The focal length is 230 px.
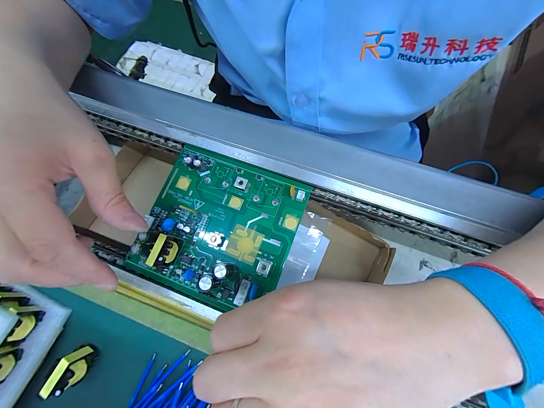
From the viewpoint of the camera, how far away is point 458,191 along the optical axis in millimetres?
188

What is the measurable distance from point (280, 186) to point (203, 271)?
99mm

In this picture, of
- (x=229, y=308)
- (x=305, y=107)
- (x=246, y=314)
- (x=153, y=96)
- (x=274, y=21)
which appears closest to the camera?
(x=246, y=314)

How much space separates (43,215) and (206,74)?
2.857ft

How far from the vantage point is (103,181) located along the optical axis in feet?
0.472

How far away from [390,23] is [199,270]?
232 millimetres

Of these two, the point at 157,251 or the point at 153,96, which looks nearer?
the point at 157,251

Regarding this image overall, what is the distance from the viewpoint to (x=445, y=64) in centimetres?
15.5

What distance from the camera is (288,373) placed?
9.6 centimetres

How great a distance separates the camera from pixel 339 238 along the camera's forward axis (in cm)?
30.9

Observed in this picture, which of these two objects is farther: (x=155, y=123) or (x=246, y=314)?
(x=155, y=123)

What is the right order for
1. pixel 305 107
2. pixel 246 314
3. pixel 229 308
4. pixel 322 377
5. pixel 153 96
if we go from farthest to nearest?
pixel 153 96 → pixel 305 107 → pixel 229 308 → pixel 246 314 → pixel 322 377

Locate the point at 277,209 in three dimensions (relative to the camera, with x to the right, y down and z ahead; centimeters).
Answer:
(0.5, 0.5, 20.6)

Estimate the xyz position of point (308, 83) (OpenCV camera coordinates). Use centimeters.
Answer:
(3.1, -10.1, 19.5)

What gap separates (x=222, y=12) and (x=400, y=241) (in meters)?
0.309

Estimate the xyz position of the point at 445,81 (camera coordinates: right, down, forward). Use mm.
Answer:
(123, -87, 164)

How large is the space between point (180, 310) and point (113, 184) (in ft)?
0.344

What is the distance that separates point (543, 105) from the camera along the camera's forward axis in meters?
0.343

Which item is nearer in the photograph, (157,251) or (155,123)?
(157,251)

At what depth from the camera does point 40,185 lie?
0.115m

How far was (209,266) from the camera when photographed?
0.197m

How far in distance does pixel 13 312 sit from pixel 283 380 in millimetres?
186

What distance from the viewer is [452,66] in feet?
0.507
